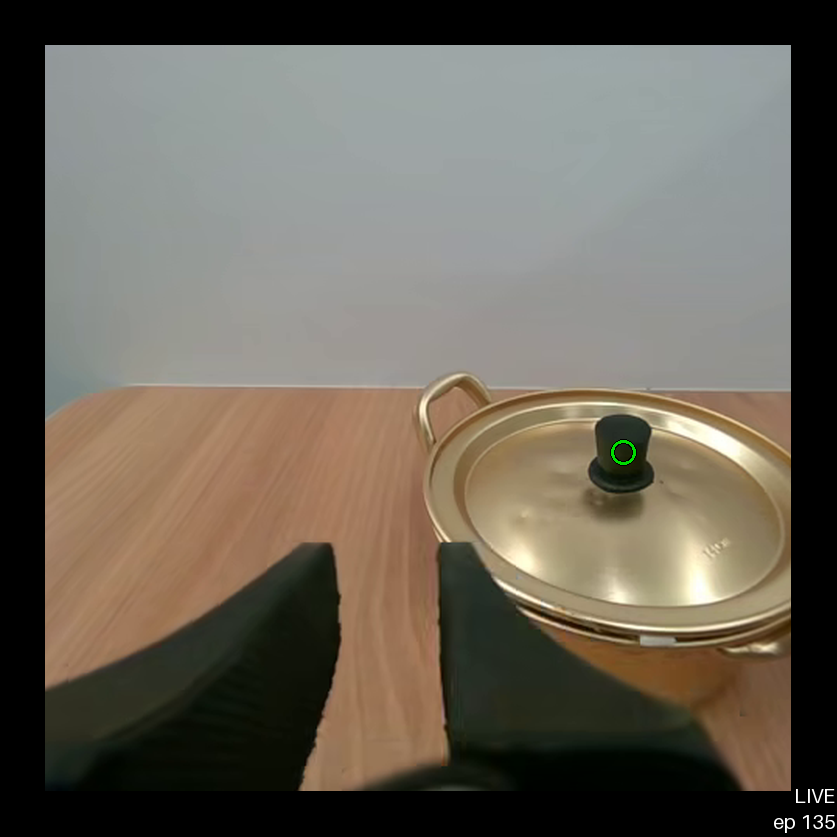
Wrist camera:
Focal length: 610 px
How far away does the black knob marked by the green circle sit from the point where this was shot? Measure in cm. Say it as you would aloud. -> Twenty-four centimetres.
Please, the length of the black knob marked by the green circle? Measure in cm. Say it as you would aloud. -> Three centimetres.
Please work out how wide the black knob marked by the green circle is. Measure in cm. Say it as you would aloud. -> Two centimetres.
